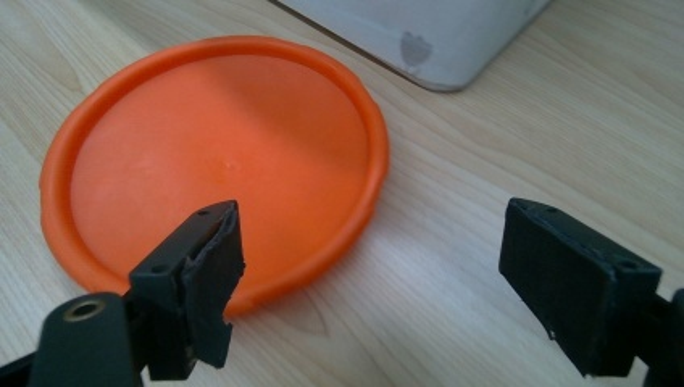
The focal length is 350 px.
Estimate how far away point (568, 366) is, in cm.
13.3
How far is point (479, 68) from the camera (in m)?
0.20
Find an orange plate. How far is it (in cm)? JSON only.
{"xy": [237, 118], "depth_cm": 18.4}
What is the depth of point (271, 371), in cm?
13.2
